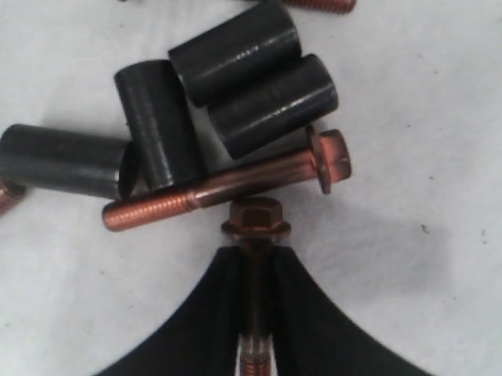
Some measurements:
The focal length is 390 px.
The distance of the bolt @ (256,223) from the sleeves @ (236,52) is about 5 cm.
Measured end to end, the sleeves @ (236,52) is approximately 3 cm.
